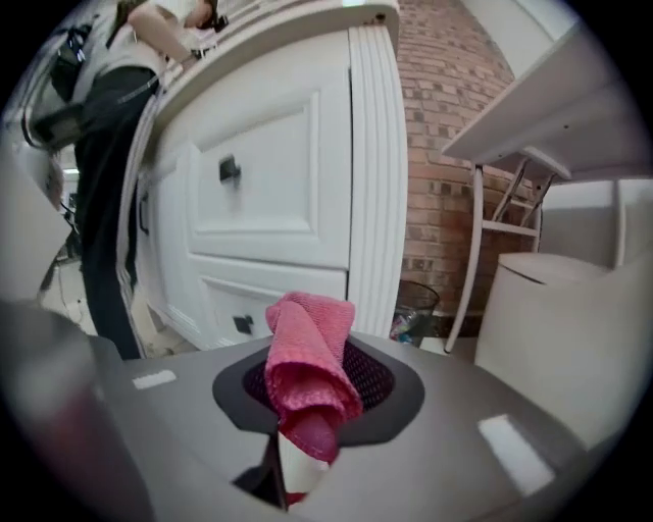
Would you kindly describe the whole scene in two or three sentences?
A fisheye camera looks over a grey surface toward a white cabinet with panelled fronts and dark handles, with a textured pink cloth in the foreground. A person in dark trousers stands at the left, leaning toward the countertop. On the right are a brick wall, a small waste bin, a white table and a white container.
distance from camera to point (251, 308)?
The scene depth at point (251, 308) is 0.219 m.
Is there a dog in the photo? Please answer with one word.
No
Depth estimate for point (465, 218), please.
Relative to the camera, point (465, 218) sits at a depth of 0.462 m.
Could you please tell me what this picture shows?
It is a wide-angle view from a gripper-mounted camera of a pink cloth in front of white cabinetry, with a person standing at the left and a brick wall behind.
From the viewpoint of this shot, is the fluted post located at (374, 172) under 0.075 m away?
No
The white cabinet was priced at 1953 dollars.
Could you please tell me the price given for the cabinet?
1953 dollars
